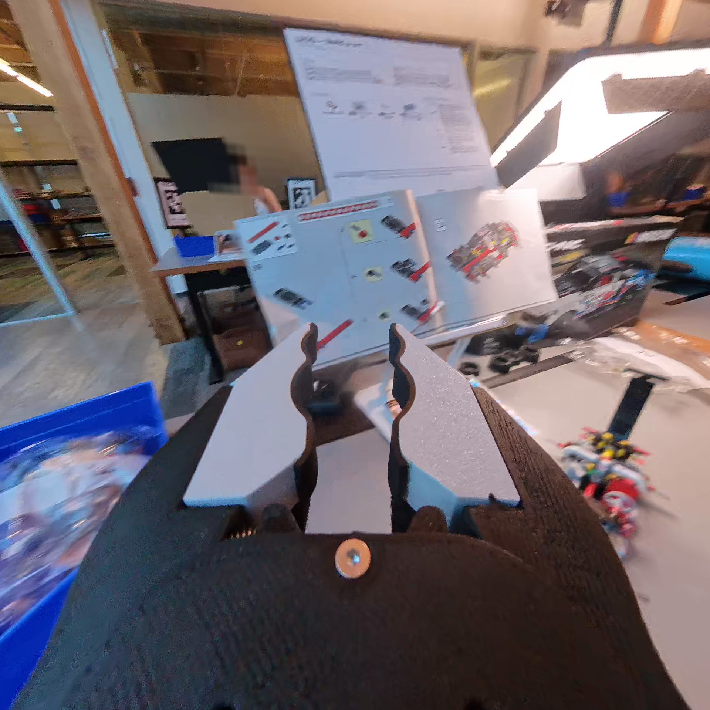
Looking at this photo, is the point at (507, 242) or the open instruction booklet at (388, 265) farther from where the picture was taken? The point at (507, 242).
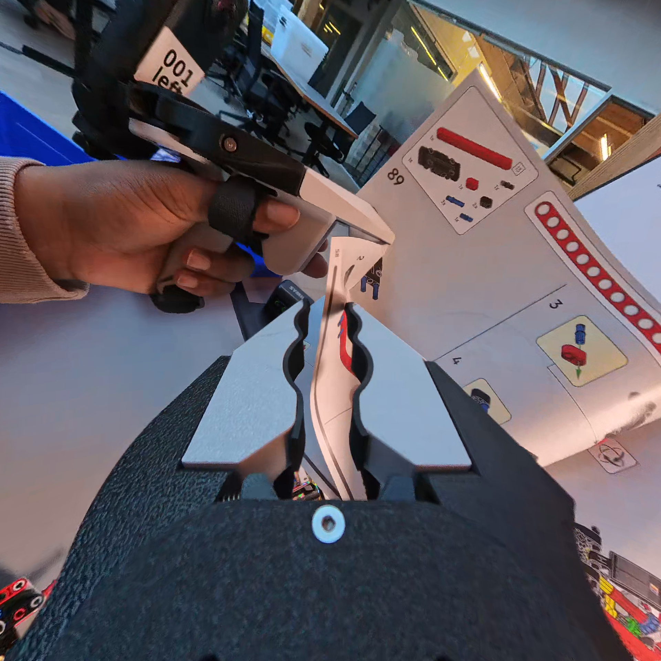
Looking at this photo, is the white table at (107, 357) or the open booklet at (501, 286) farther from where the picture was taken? The white table.
